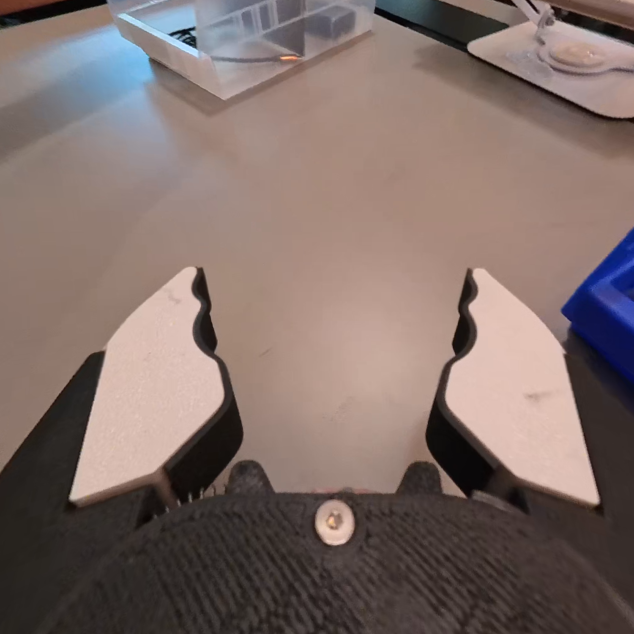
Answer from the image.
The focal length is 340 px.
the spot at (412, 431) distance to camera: 0.193 meters
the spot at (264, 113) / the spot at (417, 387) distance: 0.338 meters
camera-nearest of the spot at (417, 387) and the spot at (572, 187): the spot at (417, 387)
